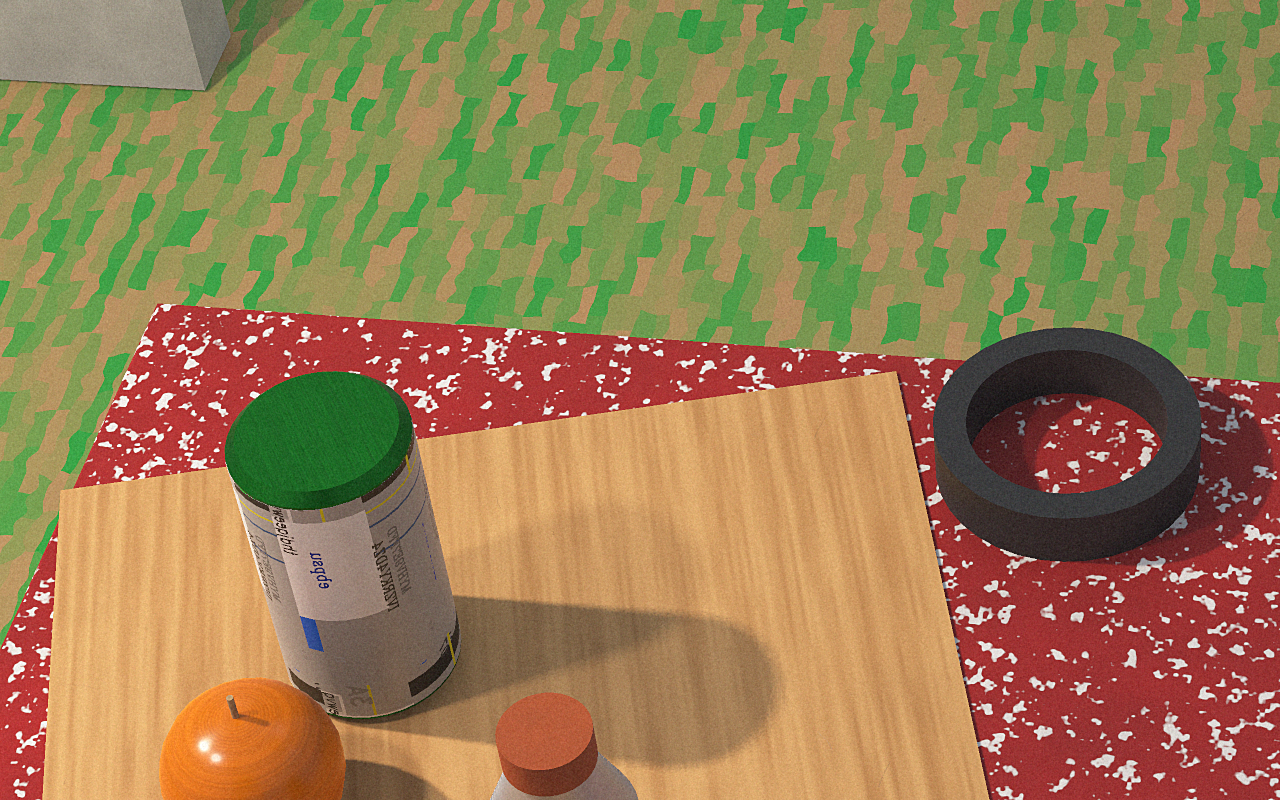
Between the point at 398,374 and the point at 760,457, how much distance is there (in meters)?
0.160

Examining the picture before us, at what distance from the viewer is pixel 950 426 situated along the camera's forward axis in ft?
3.846

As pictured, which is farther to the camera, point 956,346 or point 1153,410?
point 956,346

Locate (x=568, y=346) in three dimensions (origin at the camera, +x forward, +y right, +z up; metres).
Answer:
(1.261, -0.029, 0.022)

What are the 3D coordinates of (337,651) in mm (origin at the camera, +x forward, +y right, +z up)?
(1099, -108, -90)

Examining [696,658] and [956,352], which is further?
[956,352]

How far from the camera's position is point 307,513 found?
3.437ft

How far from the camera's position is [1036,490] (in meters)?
1.144

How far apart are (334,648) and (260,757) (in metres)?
0.061

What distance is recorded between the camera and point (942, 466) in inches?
45.85

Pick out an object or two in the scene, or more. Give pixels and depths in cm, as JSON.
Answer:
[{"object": "can", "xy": [345, 542], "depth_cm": 105.9}]

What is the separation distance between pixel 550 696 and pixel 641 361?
0.324 metres

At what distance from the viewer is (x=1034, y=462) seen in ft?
3.895

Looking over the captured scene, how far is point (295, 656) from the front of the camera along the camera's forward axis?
111.5cm

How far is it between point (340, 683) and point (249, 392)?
0.624 ft

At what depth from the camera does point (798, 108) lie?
2777 millimetres

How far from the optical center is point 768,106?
2.783 m
